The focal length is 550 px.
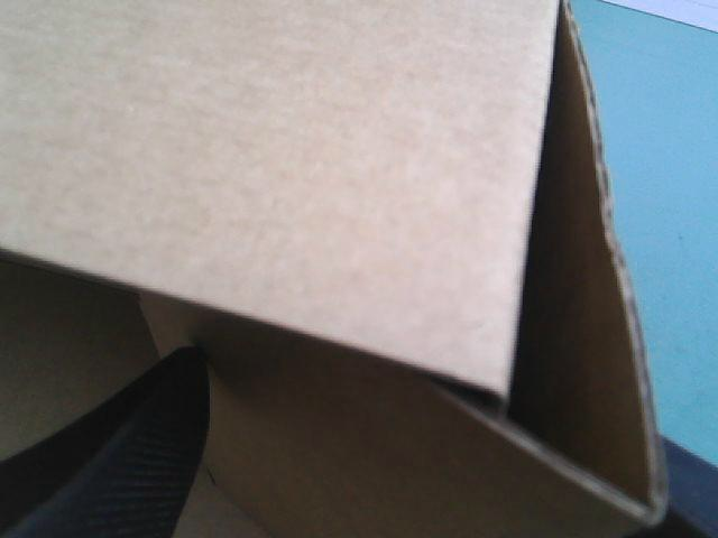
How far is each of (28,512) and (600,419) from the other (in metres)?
0.082

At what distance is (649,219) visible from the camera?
315mm

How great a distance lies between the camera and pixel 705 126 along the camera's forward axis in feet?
1.183

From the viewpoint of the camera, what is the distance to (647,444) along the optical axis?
0.080 metres

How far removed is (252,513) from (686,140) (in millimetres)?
329

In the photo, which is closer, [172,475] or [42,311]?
[172,475]

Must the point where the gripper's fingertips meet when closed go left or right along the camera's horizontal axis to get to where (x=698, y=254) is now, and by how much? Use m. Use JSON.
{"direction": "right", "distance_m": 0.182}

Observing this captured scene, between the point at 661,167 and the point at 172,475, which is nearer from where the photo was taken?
the point at 172,475

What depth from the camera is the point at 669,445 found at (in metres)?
0.085

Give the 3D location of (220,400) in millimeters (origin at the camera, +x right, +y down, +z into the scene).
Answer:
(-35, 40, 141)

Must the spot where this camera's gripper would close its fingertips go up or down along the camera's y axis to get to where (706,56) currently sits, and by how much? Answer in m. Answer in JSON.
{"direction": "up", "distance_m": 0.167}

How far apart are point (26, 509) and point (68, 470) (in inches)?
0.40

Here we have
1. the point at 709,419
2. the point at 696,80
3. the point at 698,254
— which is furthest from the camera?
the point at 696,80

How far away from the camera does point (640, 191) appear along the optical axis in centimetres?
32.7

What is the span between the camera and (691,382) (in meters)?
0.259

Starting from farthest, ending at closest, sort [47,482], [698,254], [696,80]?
1. [696,80]
2. [698,254]
3. [47,482]

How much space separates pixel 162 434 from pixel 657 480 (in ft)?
0.250

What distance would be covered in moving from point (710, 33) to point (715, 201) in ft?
0.582

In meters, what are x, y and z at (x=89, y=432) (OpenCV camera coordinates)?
(-0.040, 0.028, 0.084)

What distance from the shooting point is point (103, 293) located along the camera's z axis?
0.284 m

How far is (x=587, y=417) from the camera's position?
0.312ft

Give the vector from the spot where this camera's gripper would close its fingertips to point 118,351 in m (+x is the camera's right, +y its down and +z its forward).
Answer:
(-0.115, 0.020, 0.144)

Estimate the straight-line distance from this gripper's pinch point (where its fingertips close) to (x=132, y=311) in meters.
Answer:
0.193

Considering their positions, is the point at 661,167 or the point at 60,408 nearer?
the point at 60,408

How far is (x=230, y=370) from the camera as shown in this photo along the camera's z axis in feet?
0.402

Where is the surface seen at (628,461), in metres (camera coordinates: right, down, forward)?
(0.038, 0.031, 0.079)
